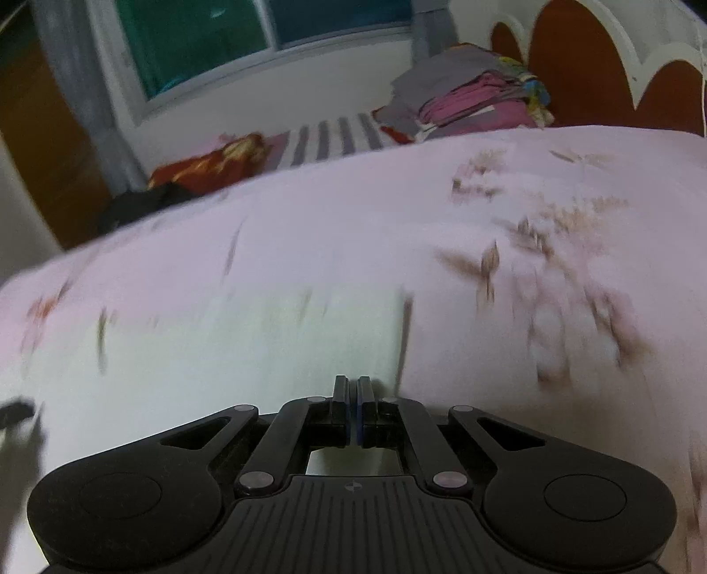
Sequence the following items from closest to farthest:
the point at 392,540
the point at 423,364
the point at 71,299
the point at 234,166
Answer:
the point at 392,540 < the point at 423,364 < the point at 71,299 < the point at 234,166

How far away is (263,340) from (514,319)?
0.517 ft

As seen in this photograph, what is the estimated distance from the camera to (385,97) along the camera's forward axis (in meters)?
1.510

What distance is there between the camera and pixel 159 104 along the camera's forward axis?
1370 mm

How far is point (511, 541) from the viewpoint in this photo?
3.8 cm

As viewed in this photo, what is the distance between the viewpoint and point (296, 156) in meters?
1.239

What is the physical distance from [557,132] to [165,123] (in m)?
1.932

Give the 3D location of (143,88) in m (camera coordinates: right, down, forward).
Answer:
(-1.214, -1.247, 1.289)

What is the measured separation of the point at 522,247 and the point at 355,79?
1678mm

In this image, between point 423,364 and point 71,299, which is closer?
point 423,364

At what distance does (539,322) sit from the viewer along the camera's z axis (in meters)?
0.177

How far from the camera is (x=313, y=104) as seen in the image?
1518 mm

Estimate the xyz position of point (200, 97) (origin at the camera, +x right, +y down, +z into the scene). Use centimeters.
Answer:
(-85.2, -114.7, 140.2)

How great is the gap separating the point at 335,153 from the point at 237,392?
3.845 ft

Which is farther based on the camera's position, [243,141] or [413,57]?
[413,57]

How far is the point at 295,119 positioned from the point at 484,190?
5.359ft

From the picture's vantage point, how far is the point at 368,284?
225mm

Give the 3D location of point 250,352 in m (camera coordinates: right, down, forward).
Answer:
(-0.066, 0.029, 0.200)

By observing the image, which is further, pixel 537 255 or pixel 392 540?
pixel 537 255

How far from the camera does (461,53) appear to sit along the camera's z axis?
1.067m

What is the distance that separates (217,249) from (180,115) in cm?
175.1

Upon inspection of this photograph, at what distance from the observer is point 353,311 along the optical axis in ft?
0.676

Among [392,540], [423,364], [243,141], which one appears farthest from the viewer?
[243,141]
